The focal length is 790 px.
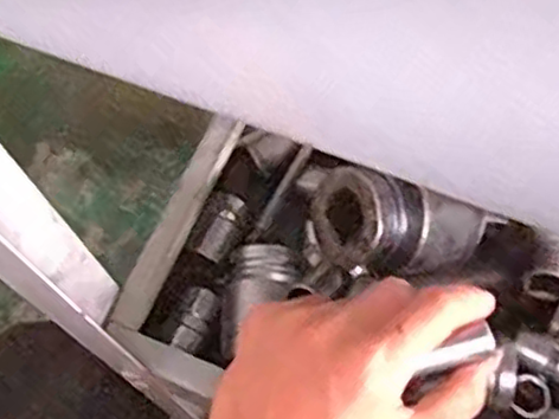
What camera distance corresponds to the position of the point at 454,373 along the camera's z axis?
1.072ft

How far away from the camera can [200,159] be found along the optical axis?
1.252 feet

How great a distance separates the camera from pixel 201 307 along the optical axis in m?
0.393

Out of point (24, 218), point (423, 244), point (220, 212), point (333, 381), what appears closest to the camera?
point (24, 218)

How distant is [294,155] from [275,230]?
0.041 meters

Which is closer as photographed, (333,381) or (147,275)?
(333,381)

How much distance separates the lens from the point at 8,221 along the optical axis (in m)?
0.246

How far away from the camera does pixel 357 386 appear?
0.281 meters

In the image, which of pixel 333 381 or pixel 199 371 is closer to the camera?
pixel 333 381

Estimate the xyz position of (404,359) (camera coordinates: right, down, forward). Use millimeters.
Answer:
(46, 56, 293)

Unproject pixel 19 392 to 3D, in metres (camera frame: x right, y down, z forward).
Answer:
(-0.192, 0.135, 0.578)

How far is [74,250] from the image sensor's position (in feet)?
0.982

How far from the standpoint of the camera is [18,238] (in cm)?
25.4

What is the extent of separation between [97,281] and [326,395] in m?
0.110

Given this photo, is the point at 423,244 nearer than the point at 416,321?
No

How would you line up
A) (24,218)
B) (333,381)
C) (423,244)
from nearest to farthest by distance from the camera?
(24,218)
(333,381)
(423,244)

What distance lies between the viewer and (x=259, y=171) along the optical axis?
0.422m

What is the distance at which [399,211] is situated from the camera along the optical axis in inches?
13.44

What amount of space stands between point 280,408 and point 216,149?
139 mm

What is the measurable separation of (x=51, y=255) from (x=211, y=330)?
0.126m

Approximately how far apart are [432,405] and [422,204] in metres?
0.084

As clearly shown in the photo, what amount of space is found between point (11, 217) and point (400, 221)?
0.167 metres

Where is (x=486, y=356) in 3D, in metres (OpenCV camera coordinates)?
(0.085, 0.061, 0.326)
